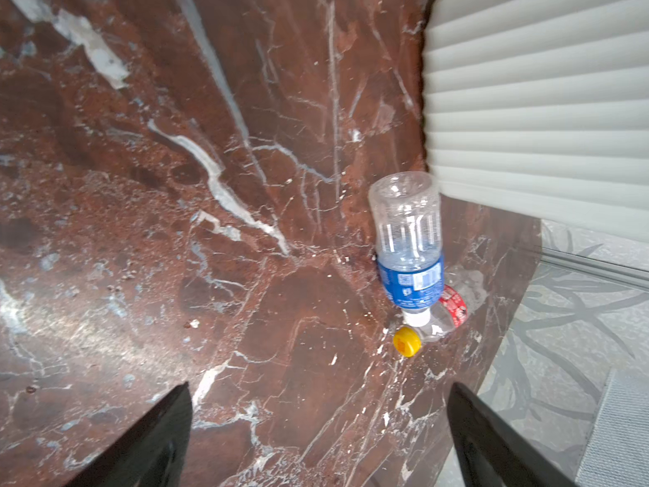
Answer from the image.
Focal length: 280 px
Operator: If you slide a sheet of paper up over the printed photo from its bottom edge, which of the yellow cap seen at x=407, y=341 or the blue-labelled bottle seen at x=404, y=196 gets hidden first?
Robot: the yellow cap
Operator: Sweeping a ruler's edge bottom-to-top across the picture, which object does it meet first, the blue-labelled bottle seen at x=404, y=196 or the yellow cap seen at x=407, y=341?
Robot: the yellow cap
